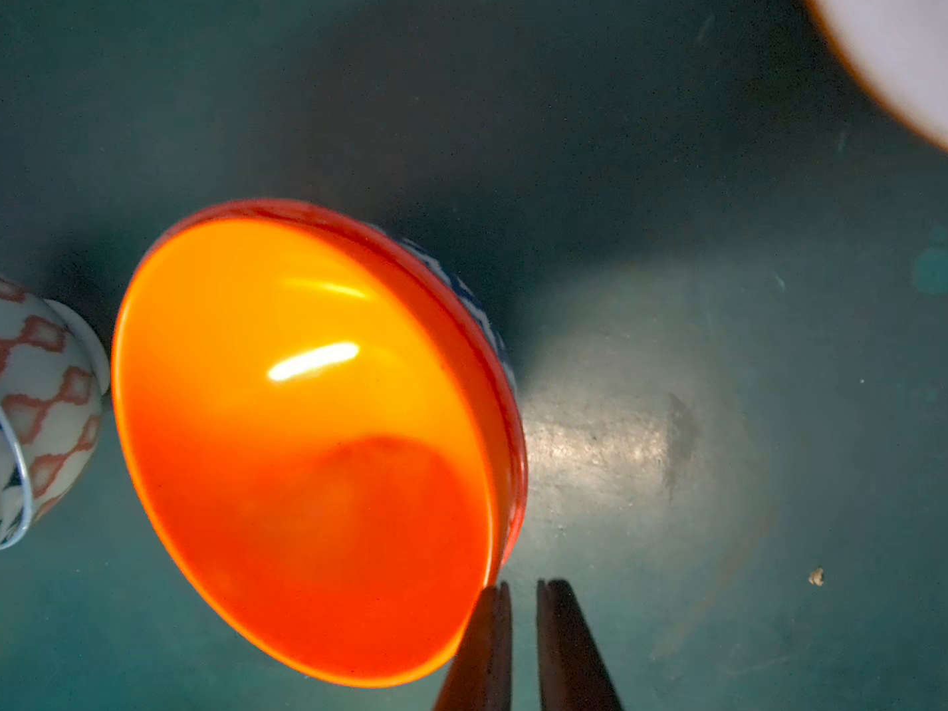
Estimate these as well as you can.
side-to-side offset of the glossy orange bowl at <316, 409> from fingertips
left 6.6 centimetres
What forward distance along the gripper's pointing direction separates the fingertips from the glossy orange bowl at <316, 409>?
5.7 centimetres
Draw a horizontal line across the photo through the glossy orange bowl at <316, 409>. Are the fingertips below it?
yes
